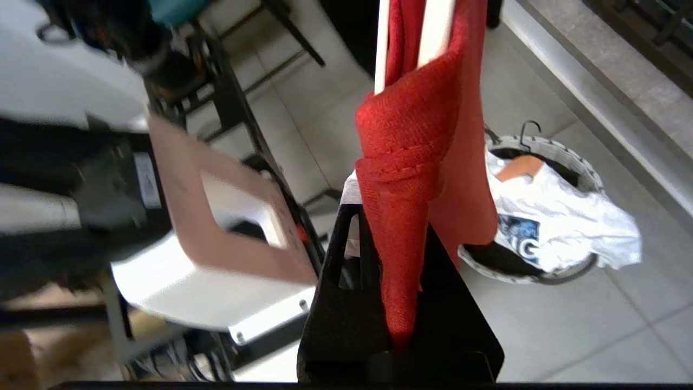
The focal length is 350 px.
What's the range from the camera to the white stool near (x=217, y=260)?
Close to 27.6 cm.
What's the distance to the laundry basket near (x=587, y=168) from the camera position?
The camera is 82.6 cm from the laundry basket near (x=587, y=168).
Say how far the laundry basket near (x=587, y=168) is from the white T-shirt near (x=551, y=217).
About 15.2 cm apart.
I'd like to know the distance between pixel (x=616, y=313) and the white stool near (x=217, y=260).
About 120.7 cm apart.
